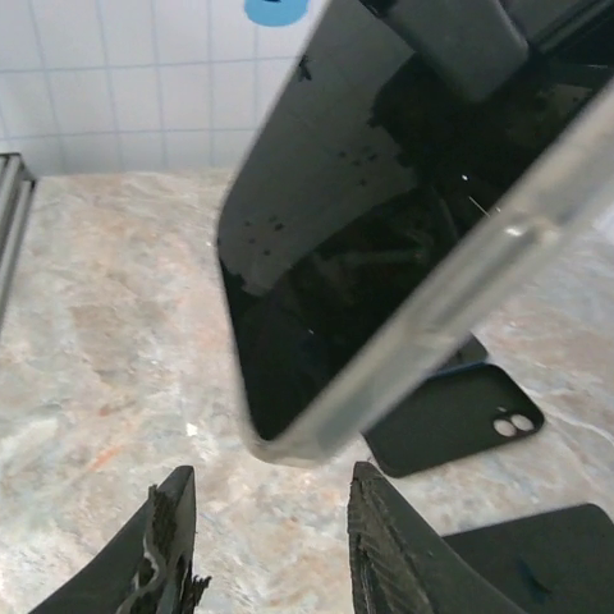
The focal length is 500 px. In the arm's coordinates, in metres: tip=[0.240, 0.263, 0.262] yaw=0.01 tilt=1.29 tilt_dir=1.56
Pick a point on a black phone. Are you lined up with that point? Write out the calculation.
Black phone: at (343, 230)
Where the gripper would land, going straight down: (275, 490)
Gap right in the picture ≈ 0.008 m
Gap up in the picture ≈ 0.020 m
Picture right, in the arm's axes = (cos(yaw), sin(yaw)) = (cos(0.01), sin(0.01)) = (1.000, 0.010)
Picture up, in the arm's axes = (-sin(yaw), cos(yaw)) = (-0.010, 1.000)
Move = gap right × picture right + gap up × picture up = 0.008 × (1.000, 0.010) + 0.020 × (-0.010, 1.000) = (0.008, 0.020) m
New position = tip + move = (0.240, 0.263) + (0.008, 0.020) = (0.248, 0.283) m
Length of the move = √(0.008² + 0.020²) = 0.022 m
Lined up (within 0.02 m)? 0.022 ≥ 0.02, so no
